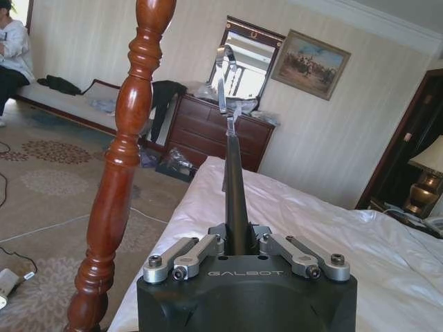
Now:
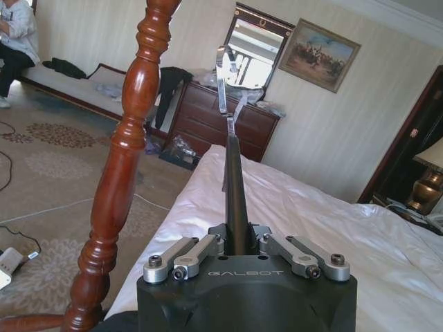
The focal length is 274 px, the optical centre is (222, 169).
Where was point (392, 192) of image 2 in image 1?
[389, 197]
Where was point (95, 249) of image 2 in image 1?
[92, 267]
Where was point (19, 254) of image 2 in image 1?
[15, 275]
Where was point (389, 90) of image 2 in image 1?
[381, 96]
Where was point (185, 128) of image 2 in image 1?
[180, 141]
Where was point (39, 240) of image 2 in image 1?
[35, 259]
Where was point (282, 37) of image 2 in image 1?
[273, 48]
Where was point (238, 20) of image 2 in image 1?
[230, 33]
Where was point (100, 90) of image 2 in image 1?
[94, 105]
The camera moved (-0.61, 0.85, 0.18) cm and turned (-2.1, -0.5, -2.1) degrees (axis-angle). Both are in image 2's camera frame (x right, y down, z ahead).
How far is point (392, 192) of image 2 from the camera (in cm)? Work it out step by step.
In image 1: (389, 197)
Lens distortion: small
With the camera's turn undone = (389, 197) rotated by (2.1, 0.5, 2.1) degrees = (391, 193)
Parallax in x = 391 - 392 = -1 px, too small to triangulate
Depth ≈ 359.9 cm
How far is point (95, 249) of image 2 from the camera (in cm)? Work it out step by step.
In image 1: (92, 267)
Lens distortion: small
With the camera's turn undone = (92, 267) rotated by (2.1, 0.5, 2.1) degrees = (93, 251)
Parallax in x = 93 - 95 = -2 px, too small to triangulate
Depth ≈ 75.7 cm
